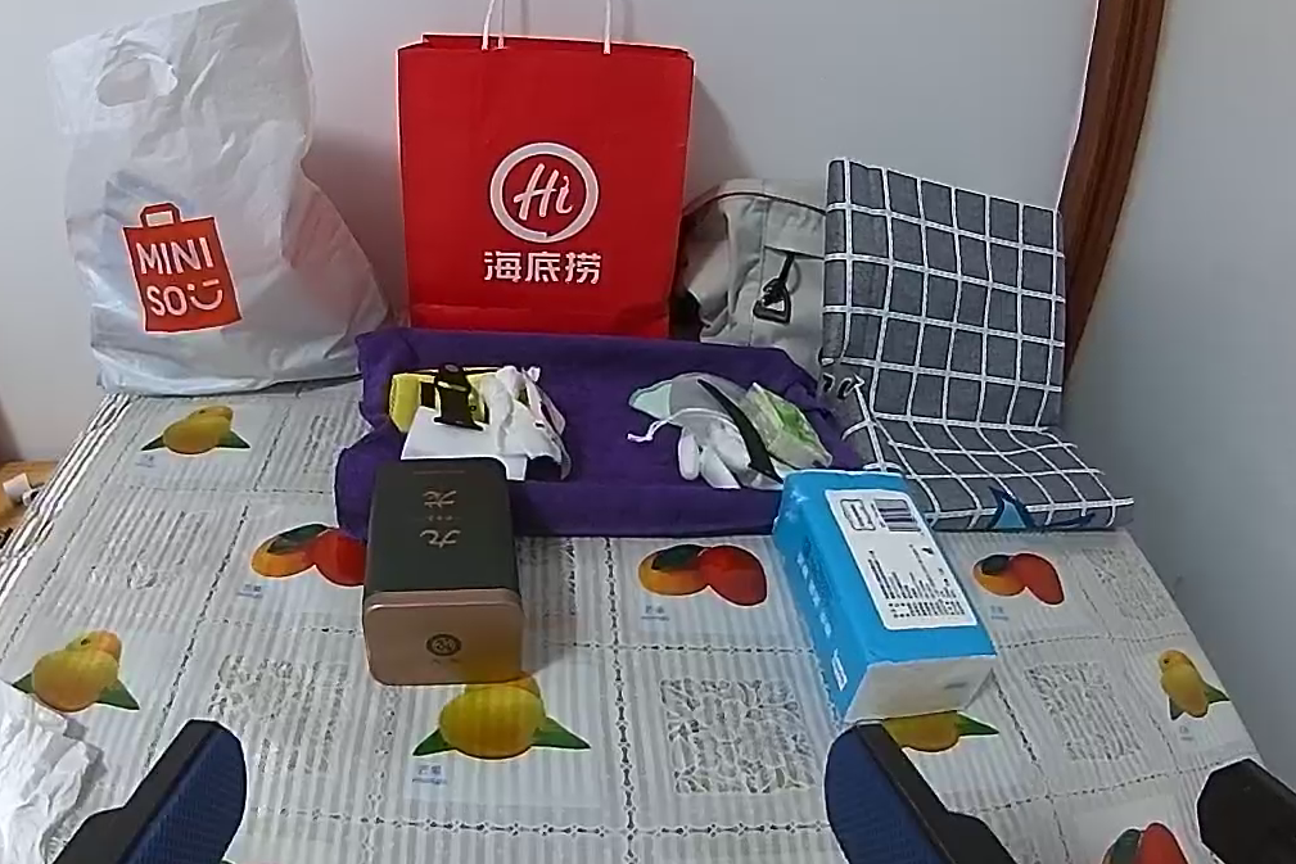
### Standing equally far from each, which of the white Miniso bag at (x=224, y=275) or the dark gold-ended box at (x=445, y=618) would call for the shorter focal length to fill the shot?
the white Miniso bag

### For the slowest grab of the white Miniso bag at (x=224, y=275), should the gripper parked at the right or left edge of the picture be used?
right

